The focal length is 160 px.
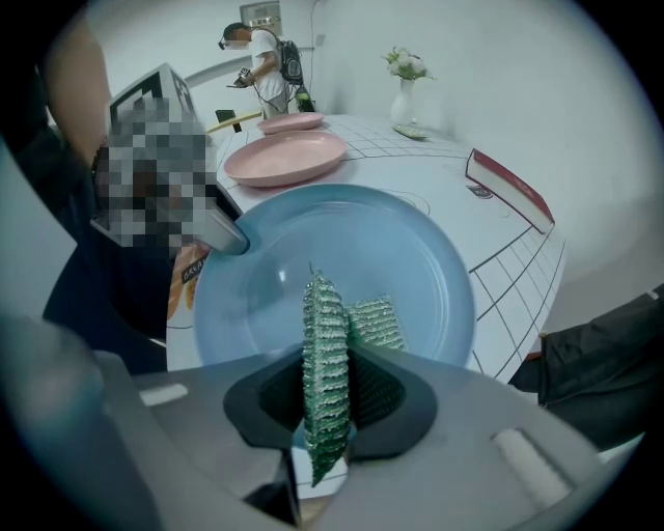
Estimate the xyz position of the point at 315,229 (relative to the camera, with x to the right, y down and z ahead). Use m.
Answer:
(-0.018, -0.043, 0.180)

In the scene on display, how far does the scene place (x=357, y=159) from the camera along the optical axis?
292mm

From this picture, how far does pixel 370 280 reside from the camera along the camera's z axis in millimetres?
150

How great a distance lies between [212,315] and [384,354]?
0.461 feet

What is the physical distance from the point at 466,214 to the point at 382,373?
11.41 inches

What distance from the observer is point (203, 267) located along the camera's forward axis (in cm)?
12.7

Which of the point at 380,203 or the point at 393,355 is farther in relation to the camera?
the point at 380,203

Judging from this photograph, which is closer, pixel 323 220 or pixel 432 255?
pixel 432 255

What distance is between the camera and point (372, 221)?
18.2cm

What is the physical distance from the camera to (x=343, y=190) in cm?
18.1

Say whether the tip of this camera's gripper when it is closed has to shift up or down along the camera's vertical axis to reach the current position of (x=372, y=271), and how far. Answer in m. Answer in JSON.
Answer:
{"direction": "up", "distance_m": 0.048}

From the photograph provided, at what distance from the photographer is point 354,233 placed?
17.7cm

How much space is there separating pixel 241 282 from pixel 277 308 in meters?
0.05

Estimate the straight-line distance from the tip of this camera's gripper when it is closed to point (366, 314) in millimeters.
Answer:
42

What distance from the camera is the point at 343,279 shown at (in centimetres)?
15.1

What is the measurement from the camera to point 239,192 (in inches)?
9.46

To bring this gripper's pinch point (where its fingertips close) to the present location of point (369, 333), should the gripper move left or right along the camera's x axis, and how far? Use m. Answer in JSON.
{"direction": "right", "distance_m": 0.037}

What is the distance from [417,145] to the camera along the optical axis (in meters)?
0.37

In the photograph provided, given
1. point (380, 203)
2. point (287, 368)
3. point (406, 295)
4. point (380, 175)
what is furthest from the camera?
point (380, 175)

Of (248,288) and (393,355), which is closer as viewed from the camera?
(393,355)

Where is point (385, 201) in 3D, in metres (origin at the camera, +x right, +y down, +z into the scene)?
(0.065, -0.078, 0.175)

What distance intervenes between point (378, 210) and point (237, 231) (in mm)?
157

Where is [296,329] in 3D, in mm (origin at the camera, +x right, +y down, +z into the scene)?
(-30, 54, 129)

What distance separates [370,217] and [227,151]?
50.4cm

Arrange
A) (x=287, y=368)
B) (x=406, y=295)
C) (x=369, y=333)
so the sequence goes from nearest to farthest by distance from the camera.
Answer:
(x=287, y=368)
(x=369, y=333)
(x=406, y=295)

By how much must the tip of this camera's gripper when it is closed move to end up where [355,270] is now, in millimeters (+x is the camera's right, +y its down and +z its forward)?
(31, -49, 50)

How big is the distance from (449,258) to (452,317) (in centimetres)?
6.1
